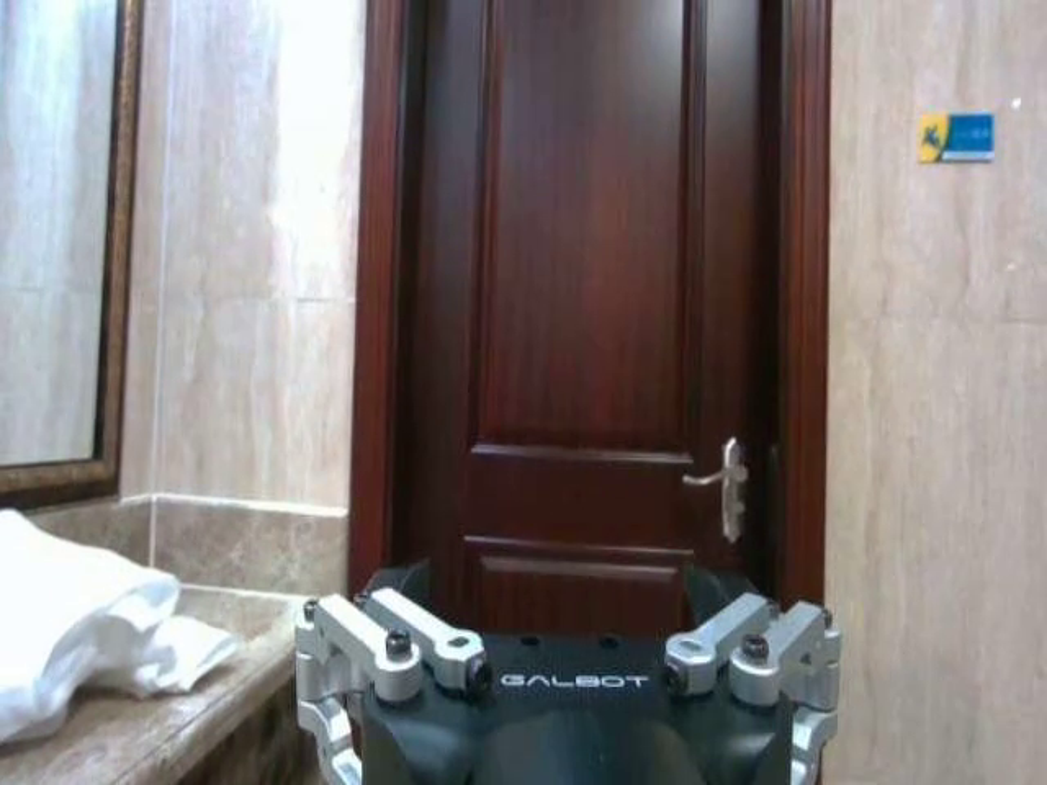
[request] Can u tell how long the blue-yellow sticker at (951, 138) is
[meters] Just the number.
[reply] 0.113
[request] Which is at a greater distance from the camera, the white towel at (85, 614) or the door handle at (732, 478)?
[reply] door handle
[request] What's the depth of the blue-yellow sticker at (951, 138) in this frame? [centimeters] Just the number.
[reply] 87.5
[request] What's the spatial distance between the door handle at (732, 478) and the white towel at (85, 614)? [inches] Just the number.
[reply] 35.9
